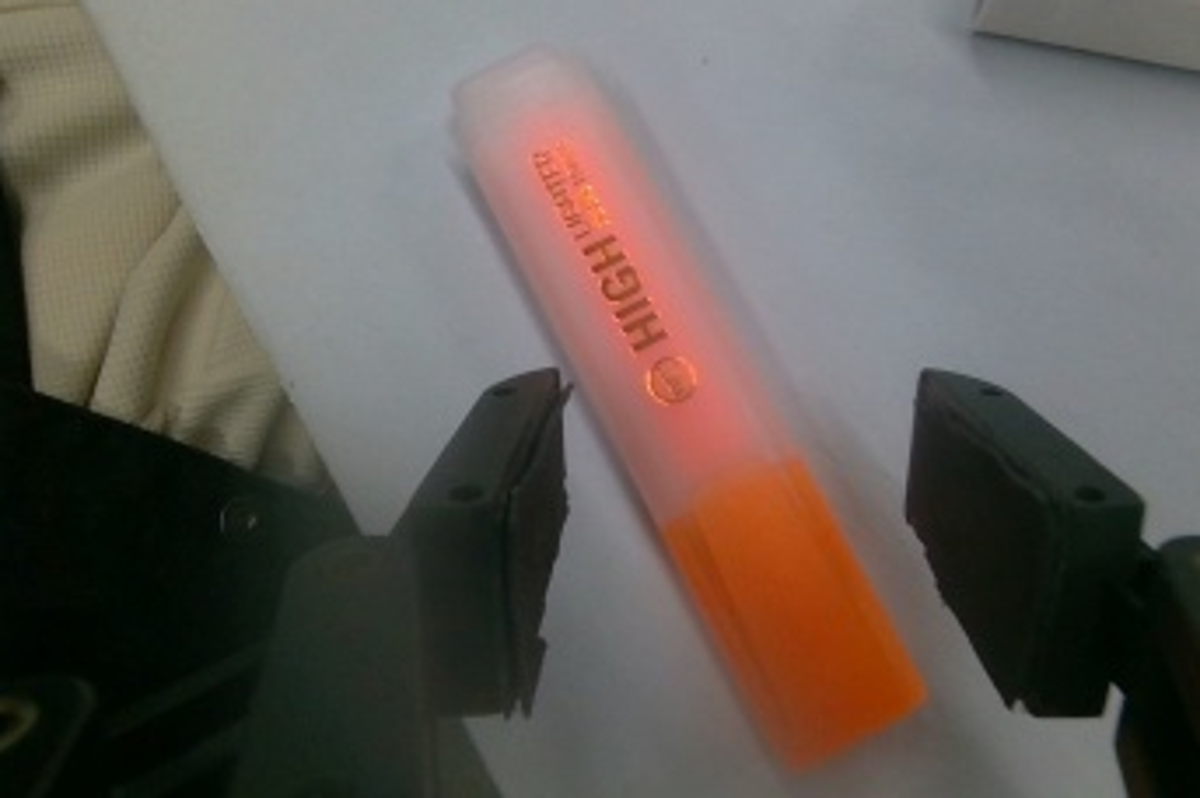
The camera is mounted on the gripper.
> What's the overall length of the orange highlighter at column 816, row 663?
A. 8.8 centimeters B. 4.4 centimeters C. 12.5 centimeters D. 6.2 centimeters
C.
> Width across the orange highlighter at column 816, row 663, please.
A. 3.7 centimeters B. 2.5 centimeters
B.
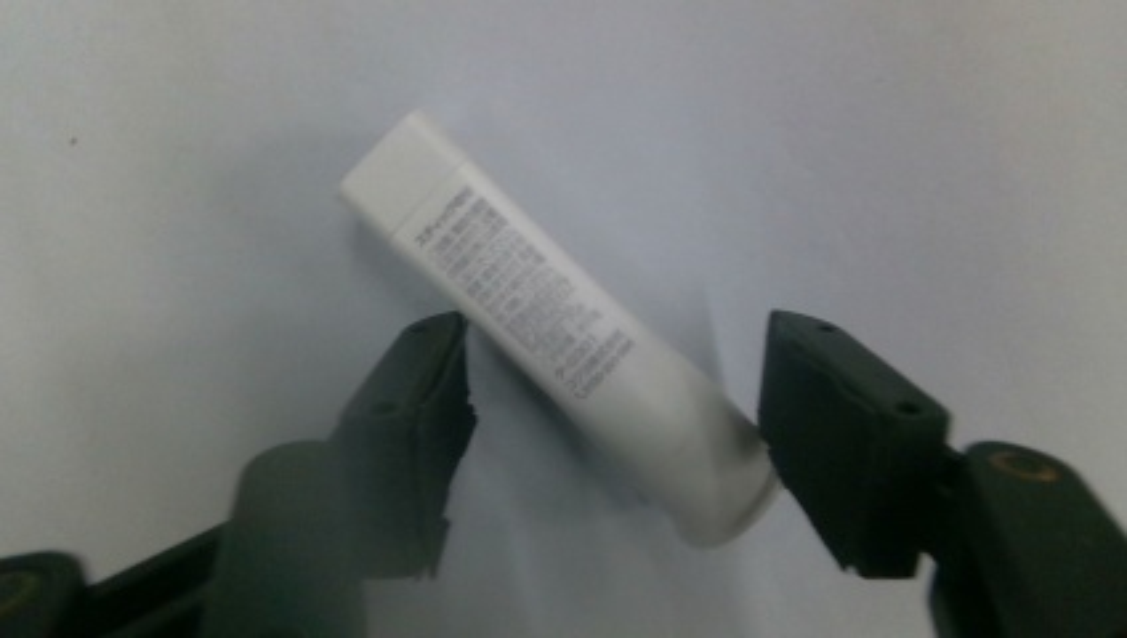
> What's the overall length of the small white plastic tube at column 655, row 416?
A. 8.9 centimeters B. 4.6 centimeters C. 17.4 centimeters D. 2.4 centimeters
A.
> Width across the small white plastic tube at column 655, row 416, please.
1.8 centimeters
